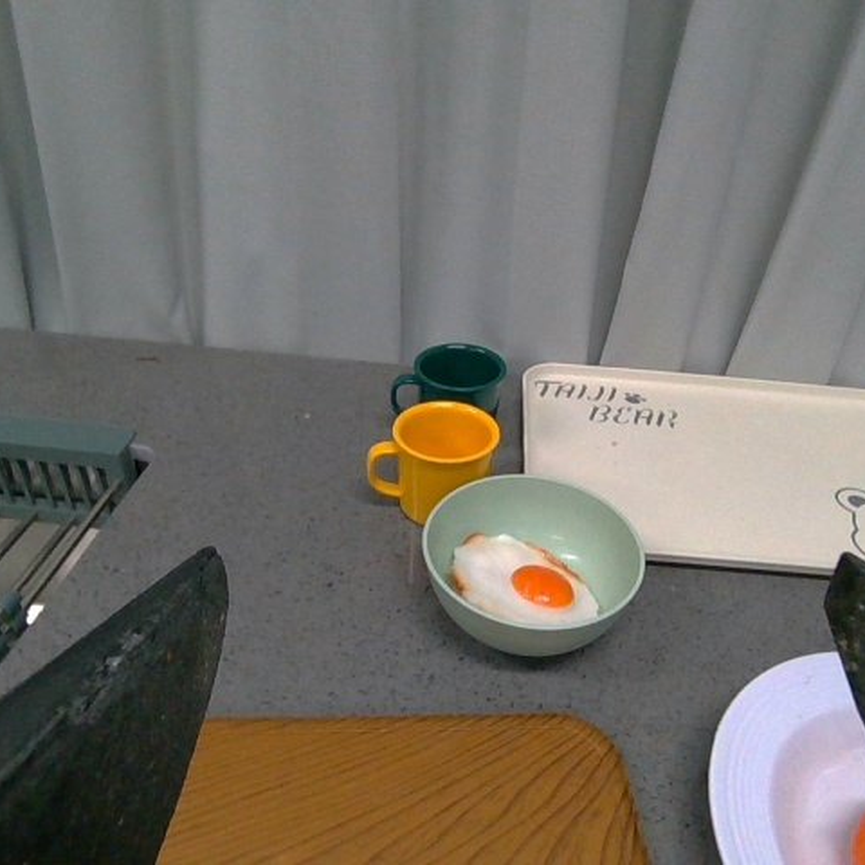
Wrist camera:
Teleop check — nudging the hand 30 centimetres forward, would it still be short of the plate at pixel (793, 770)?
Nope

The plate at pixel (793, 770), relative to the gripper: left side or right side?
Right

